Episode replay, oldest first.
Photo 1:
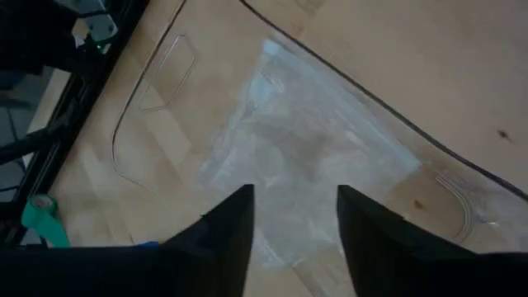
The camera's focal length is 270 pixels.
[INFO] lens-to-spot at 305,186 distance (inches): 10
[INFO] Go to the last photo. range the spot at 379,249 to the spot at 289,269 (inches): 8
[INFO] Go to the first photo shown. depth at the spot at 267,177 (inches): 10
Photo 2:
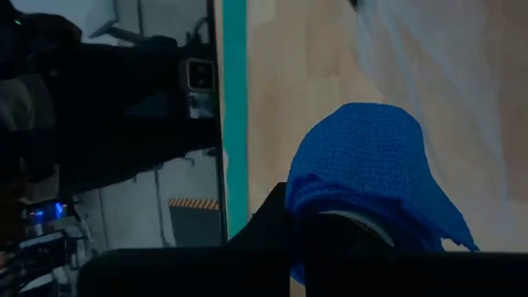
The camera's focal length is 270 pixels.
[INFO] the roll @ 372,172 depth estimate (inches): 3
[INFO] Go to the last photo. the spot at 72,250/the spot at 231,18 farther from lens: spot at 72,250
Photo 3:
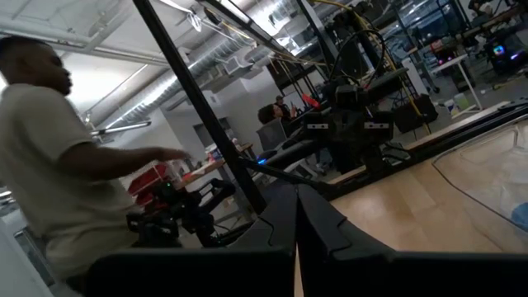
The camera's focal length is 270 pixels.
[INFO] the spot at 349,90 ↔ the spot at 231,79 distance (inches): 189
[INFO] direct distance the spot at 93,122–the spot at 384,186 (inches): 202
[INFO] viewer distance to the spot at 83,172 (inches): 34
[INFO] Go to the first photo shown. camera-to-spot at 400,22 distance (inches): 8
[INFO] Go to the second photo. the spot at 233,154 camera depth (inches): 16
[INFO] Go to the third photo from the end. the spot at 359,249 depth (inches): 3
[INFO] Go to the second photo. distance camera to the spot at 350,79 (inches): 11
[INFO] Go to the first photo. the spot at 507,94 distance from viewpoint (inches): 7
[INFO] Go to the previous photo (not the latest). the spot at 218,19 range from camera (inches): 15
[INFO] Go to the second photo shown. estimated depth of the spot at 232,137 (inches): 16
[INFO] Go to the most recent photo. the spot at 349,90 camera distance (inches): 23
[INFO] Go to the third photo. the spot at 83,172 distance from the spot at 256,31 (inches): 129
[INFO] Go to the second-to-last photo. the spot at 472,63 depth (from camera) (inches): 8
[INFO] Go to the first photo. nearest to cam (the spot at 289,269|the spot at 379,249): spot at 379,249
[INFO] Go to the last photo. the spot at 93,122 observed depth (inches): 180
